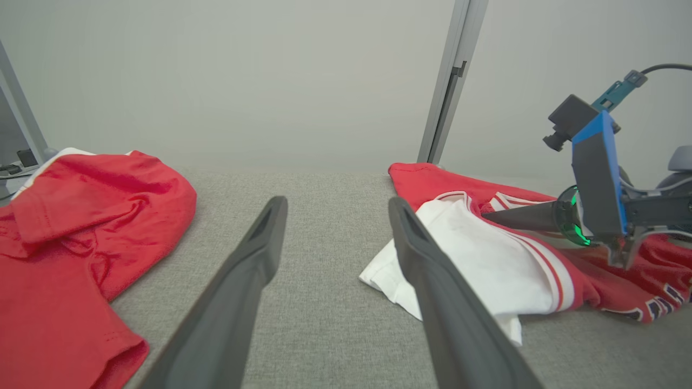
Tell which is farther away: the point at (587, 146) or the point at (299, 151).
the point at (299, 151)
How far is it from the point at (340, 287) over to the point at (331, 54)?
527 millimetres
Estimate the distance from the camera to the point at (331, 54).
583 millimetres
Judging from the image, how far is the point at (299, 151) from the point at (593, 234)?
617 millimetres
